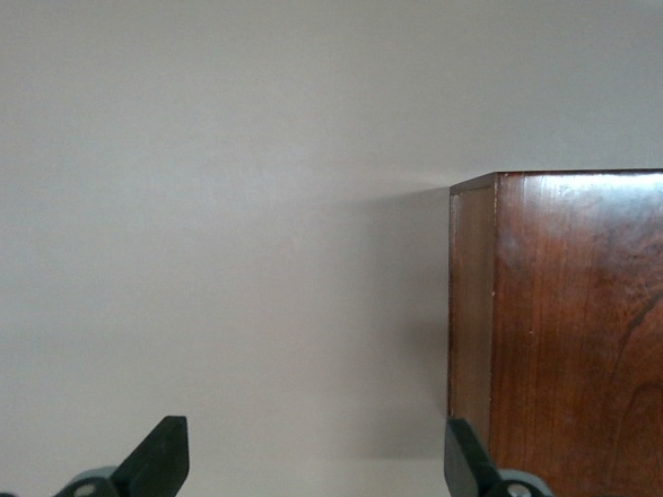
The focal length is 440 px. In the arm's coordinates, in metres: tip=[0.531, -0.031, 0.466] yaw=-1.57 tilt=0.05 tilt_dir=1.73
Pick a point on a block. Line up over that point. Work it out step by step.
Block: at (574, 330)
Where the gripper would land: (351, 288)
Error right in the image ≈ 0.218 m
Error up in the image ≈ -0.019 m
Image right, in the arm's axes = (cos(yaw), sin(yaw)) = (cos(-1.57), sin(-1.57)) = (0.001, -1.000)
Image up, in the arm's axes = (-sin(yaw), cos(yaw)) = (1.000, 0.001)
Move = error right × image right + error up × image up = 0.218 × (0.001, -1.000) + (-0.019) × (1.000, 0.001) = (-0.019, -0.218) m
Goal = tip + move = (0.531, -0.031) + (-0.019, -0.218) = (0.512, -0.249) m
Distance to move = √((-0.019)² + (-0.218)²) = 0.219 m
Lined up to begin with (within 0.02 m)? 0.219 ≥ 0.02, so no
